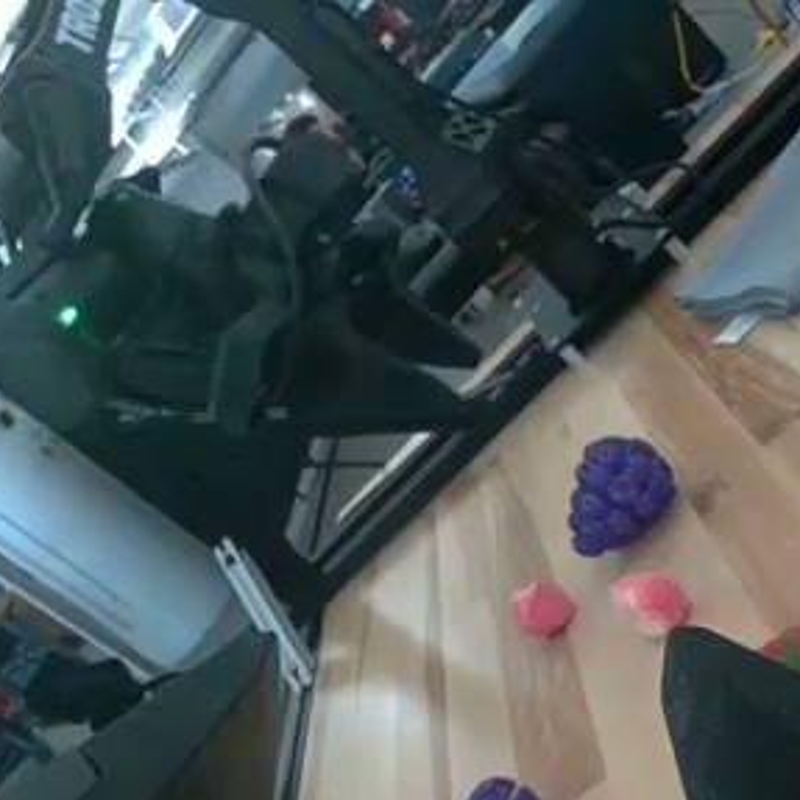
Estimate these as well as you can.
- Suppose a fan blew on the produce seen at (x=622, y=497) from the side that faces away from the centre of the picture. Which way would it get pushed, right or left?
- Left
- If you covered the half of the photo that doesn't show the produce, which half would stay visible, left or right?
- Right
